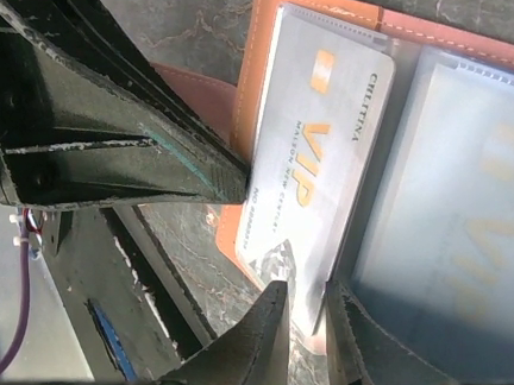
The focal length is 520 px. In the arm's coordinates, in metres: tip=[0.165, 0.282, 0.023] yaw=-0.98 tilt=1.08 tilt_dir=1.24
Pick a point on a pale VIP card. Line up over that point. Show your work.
Pale VIP card: pixel (330, 74)
Spot straight below the gripper: (344, 283)
Error right in the picture ≈ 0.004 m
Error up in the picture ≈ 0.061 m
Picture right, in the arm's axes = (cos(yaw), sin(yaw)) = (cos(-0.98), sin(-0.98)) = (0.557, -0.830)
Picture up, in the arm's axes = (-sin(yaw), cos(yaw)) = (0.830, 0.557)
Move = error right × picture right + error up × picture up = 0.004 × (0.557, -0.830) + 0.061 × (0.830, 0.557) = (0.053, 0.031) m
New position = tip + move = (0.165, 0.282) + (0.053, 0.031) = (0.218, 0.313) m
Distance to move = √(0.053² + 0.031²) = 0.061 m
Lined up already (within 0.02 m)? 0.061 ≥ 0.02, so no
